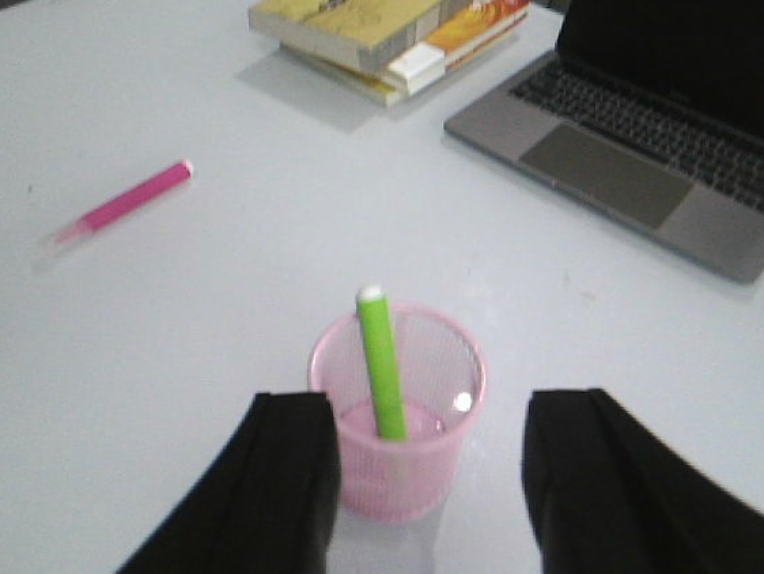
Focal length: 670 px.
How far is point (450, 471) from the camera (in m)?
0.359
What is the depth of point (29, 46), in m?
0.674
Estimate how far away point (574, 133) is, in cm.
63.7
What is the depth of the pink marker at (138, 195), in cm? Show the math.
Real span ~ 12.0 cm
Endpoints: (52, 243), (192, 166)
Span in the image = sqrt((192 - 52)**2 + (243 - 166)**2) = 160 px
Depth = focal length * real span / span in the image = 670 * 12.0 / 160 = 50.2 cm
